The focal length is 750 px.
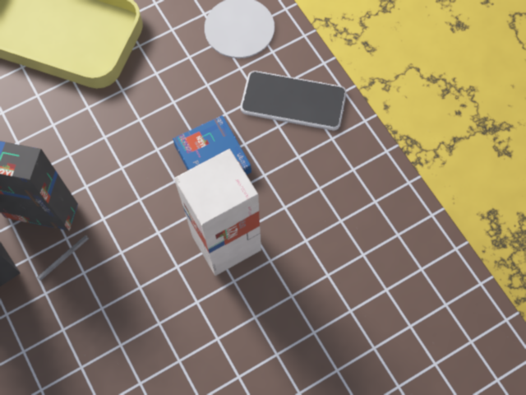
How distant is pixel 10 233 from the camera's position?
1021mm

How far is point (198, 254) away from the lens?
3.301 feet

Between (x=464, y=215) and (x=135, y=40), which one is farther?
(x=464, y=215)

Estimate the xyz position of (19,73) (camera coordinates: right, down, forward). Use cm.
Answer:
(-35.9, -18.2, 111.3)

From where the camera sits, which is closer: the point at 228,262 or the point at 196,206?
the point at 196,206

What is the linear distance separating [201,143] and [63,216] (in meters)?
0.208

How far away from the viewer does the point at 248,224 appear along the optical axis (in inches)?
34.98

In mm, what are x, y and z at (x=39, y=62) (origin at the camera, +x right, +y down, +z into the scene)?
(-322, -195, 1087)

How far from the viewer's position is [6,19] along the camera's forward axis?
1145 millimetres

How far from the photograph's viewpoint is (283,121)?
42.36 inches

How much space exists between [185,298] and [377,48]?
1.354m

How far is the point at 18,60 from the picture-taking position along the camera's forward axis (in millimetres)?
1108

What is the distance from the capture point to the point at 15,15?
1.147m

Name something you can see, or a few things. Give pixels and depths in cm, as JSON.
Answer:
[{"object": "box", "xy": [221, 211], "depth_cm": 81.3}]

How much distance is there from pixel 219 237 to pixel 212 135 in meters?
0.216

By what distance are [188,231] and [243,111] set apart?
19.3 centimetres

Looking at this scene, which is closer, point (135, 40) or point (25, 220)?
point (25, 220)

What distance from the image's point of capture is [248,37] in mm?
1126
